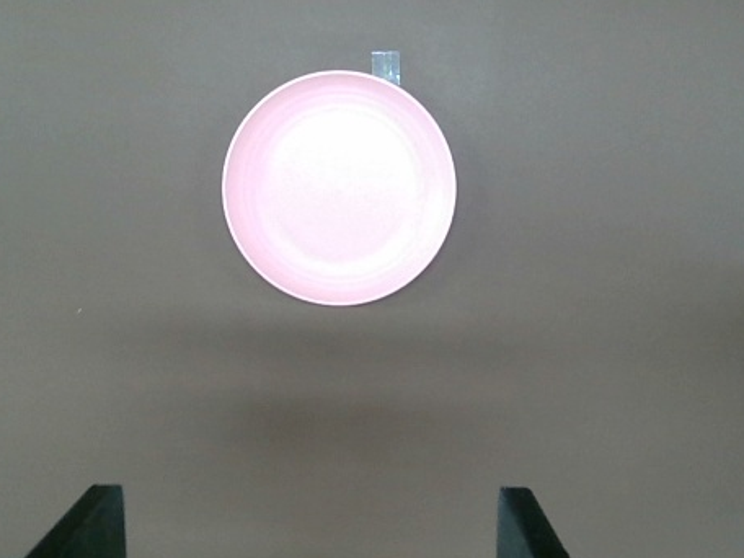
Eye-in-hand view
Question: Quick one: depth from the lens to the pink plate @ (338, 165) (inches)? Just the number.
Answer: 21.8

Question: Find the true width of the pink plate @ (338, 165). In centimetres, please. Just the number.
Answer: 19.8

